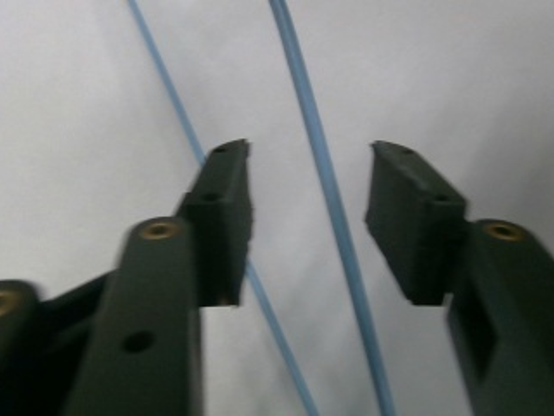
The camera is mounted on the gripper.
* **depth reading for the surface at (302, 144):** 221 mm
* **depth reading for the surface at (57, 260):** 191 mm
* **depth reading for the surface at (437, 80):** 242 mm
